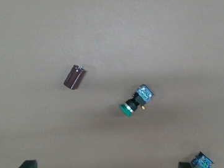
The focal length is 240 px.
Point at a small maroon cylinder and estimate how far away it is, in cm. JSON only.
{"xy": [74, 77], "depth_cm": 53.7}
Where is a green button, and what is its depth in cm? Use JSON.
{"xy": [134, 102], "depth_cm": 54.7}
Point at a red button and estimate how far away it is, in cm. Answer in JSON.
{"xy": [202, 163], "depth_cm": 55.6}
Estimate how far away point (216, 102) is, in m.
0.570
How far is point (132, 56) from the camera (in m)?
0.557
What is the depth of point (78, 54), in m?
0.556
